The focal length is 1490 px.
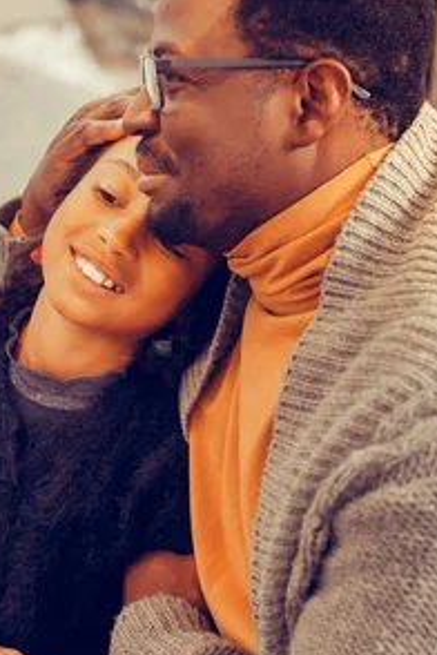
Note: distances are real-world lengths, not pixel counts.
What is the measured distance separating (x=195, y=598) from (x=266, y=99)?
523mm

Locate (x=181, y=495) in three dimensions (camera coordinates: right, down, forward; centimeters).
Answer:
(-4, 18, 158)

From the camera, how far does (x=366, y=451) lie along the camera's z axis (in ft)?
3.87

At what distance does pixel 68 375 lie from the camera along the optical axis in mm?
1629

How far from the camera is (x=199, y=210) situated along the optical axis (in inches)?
56.4

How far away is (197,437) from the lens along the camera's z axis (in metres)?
1.55

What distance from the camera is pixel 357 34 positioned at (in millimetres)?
1367

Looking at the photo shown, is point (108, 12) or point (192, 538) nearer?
point (192, 538)

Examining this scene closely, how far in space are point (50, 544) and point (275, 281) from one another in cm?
38

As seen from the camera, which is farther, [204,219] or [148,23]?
[148,23]

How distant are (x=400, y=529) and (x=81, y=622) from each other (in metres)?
0.57

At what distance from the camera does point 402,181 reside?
137 centimetres

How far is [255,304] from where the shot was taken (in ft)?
5.00

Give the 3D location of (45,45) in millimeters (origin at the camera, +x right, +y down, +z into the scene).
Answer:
(-323, -528, 2787)

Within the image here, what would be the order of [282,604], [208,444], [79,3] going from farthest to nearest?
[79,3]
[208,444]
[282,604]

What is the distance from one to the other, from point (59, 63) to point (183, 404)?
1.41 meters

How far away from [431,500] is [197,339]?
0.52 metres

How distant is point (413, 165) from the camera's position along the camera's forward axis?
1.38m

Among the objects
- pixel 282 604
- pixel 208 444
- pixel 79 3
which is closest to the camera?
pixel 282 604

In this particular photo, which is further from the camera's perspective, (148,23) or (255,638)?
(148,23)

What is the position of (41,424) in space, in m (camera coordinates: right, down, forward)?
(-0.19, 0.11, 1.62)

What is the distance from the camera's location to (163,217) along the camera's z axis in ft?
4.75

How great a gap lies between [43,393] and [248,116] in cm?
42
